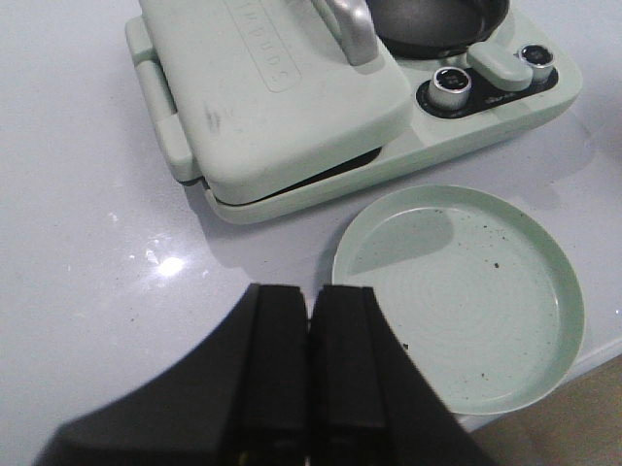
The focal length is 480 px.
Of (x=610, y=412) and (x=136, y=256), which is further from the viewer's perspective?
(x=610, y=412)

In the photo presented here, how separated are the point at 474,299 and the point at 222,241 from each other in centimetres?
20.9

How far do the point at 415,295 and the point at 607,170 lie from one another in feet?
0.75

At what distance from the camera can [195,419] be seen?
6.7cm

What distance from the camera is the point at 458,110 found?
0.40 m

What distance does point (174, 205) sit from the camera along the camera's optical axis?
42.5 cm

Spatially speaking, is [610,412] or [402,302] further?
[610,412]

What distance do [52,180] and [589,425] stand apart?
118.0 centimetres

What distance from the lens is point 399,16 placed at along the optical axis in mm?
486

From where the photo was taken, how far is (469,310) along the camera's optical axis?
1.209ft

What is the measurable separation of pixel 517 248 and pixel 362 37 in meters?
0.21

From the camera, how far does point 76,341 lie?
0.36 metres

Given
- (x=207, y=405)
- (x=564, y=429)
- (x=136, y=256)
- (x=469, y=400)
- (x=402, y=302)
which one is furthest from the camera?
(x=564, y=429)

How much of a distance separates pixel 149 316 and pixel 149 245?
0.06 metres

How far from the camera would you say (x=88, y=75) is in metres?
0.52

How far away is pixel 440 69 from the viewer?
0.41 m

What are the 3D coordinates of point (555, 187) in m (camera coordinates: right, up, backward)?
(0.219, 0.023, -0.435)

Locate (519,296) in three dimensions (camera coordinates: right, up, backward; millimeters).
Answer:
(161, -65, -374)

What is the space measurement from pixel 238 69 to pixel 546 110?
262mm

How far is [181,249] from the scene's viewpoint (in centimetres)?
40.0

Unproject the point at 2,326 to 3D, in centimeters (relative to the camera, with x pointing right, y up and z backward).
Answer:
(-23.2, -8.5, -36.3)

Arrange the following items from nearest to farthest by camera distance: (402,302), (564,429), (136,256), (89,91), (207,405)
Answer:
1. (207,405)
2. (402,302)
3. (136,256)
4. (89,91)
5. (564,429)
